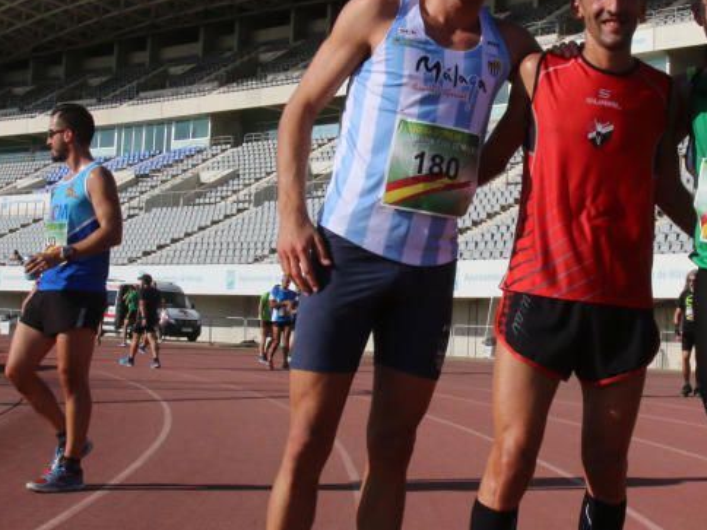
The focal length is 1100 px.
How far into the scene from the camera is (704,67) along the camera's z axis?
332 cm

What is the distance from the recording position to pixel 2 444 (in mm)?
8235

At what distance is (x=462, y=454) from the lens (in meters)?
8.43

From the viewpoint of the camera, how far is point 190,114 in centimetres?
5185

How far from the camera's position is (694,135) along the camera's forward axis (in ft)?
10.4

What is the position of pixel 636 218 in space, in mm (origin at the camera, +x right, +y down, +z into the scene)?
(782, -129, 3000)

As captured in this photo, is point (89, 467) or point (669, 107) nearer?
point (669, 107)

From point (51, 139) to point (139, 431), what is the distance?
390 cm

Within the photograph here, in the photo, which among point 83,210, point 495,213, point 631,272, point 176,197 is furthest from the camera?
point 176,197

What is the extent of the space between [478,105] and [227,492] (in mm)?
3804

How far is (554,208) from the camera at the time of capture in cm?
300

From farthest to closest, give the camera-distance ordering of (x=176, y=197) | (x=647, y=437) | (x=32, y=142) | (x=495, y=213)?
(x=32, y=142) → (x=176, y=197) → (x=495, y=213) → (x=647, y=437)

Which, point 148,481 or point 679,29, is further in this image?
point 679,29

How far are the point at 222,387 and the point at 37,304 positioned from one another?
9482 mm

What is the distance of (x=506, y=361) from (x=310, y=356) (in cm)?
54

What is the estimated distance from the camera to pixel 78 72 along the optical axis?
63400 mm

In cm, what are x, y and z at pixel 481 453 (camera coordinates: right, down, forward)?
(100, 147, 857)

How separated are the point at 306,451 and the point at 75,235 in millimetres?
3564

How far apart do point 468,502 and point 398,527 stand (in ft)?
9.96

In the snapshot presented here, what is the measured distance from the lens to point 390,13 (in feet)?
10.3

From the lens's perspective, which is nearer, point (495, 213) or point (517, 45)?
point (517, 45)

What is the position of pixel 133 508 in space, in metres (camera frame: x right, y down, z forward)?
(-1.10, 1.23, 5.66)

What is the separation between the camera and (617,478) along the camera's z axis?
3.11 m
